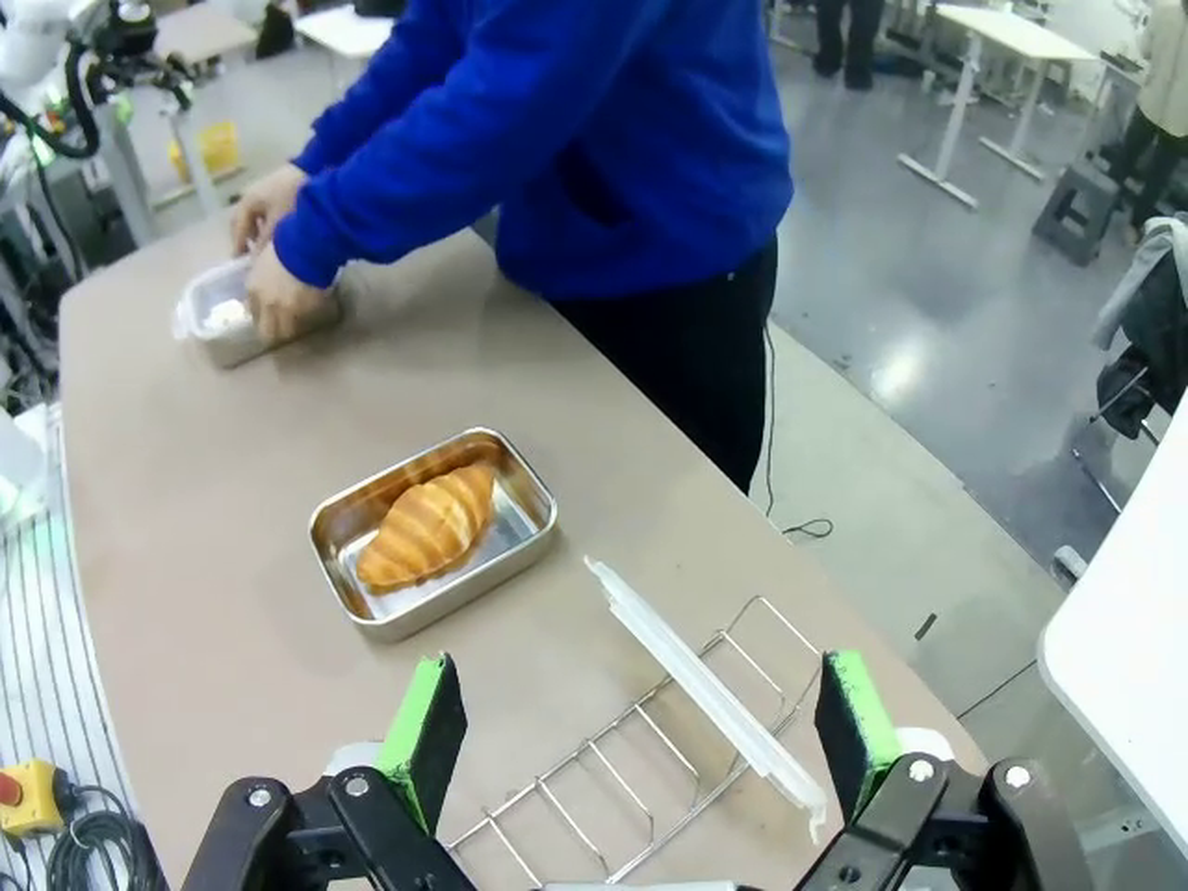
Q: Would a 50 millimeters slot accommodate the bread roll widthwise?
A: no
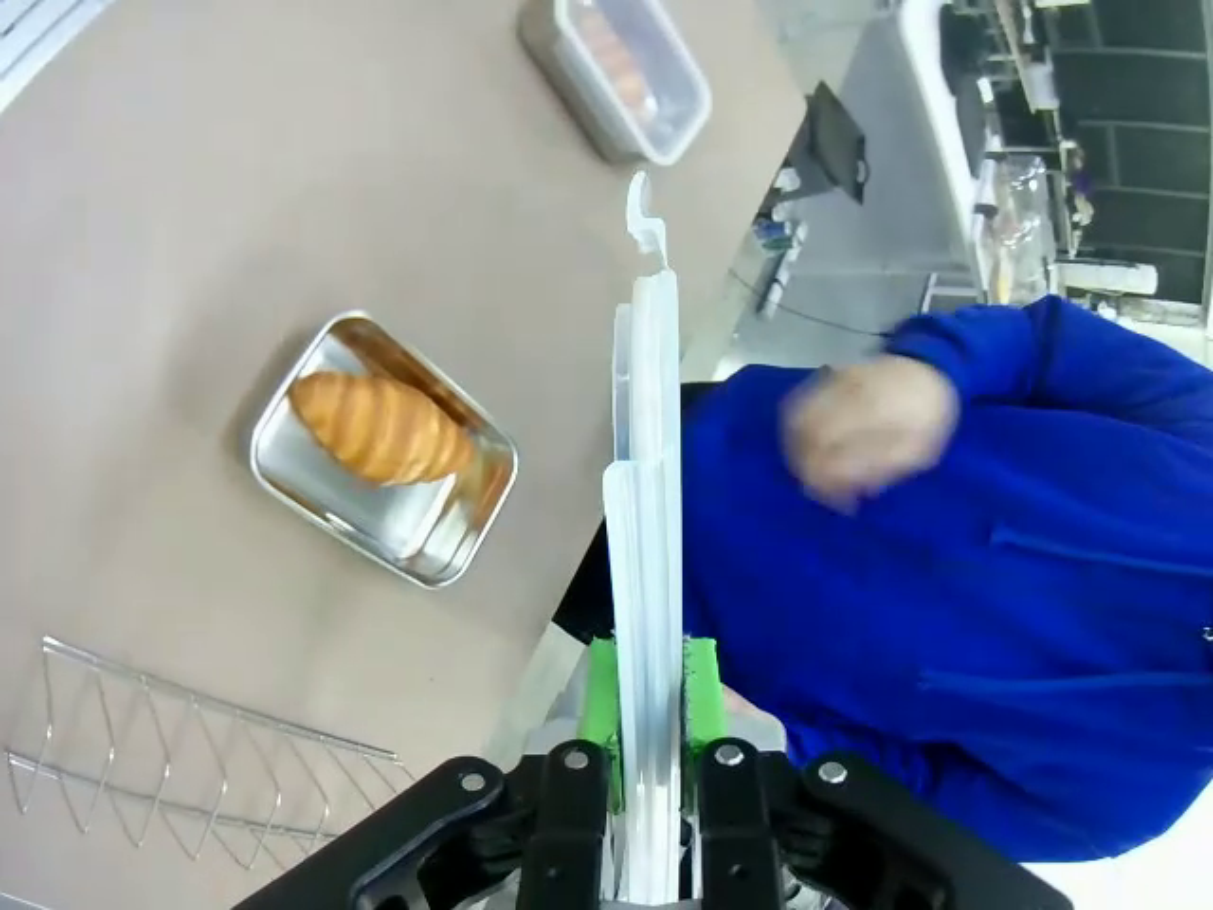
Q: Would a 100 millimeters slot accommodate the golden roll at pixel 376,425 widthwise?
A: yes
